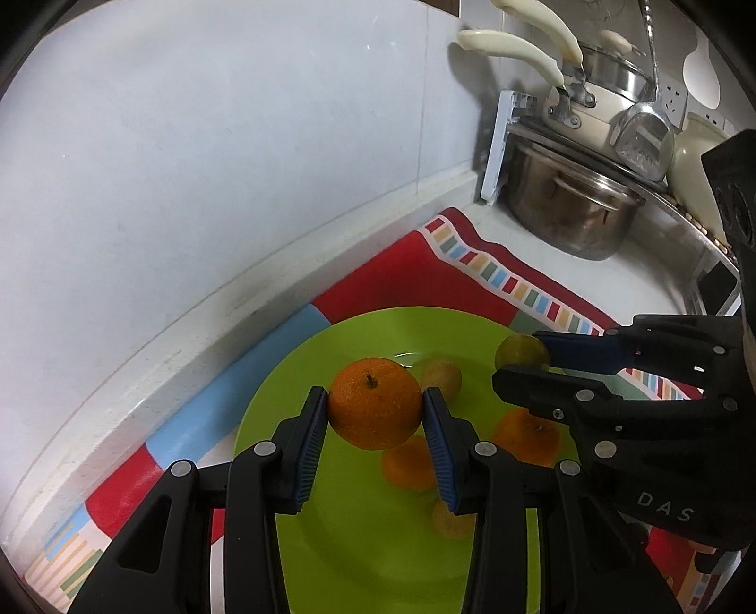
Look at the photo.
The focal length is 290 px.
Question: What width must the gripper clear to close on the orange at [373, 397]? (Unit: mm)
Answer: 35 mm

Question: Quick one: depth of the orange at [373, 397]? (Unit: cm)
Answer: 10.0 cm

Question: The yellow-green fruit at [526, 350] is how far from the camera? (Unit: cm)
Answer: 12.2 cm

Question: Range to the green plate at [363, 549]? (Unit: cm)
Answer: 11.5 cm

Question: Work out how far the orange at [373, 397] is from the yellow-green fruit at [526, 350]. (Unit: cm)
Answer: 7.6 cm

